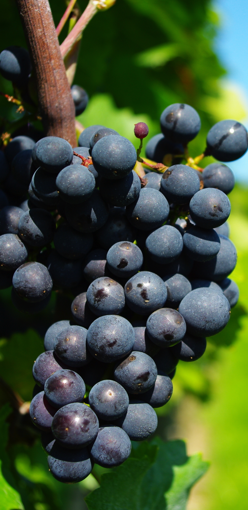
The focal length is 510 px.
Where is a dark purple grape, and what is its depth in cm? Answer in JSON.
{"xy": [75, 426], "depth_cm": 15.2}
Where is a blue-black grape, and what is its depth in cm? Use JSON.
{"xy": [204, 312], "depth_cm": 17.0}
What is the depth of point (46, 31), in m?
0.175
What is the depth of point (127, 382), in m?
0.162
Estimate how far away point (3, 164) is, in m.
0.194
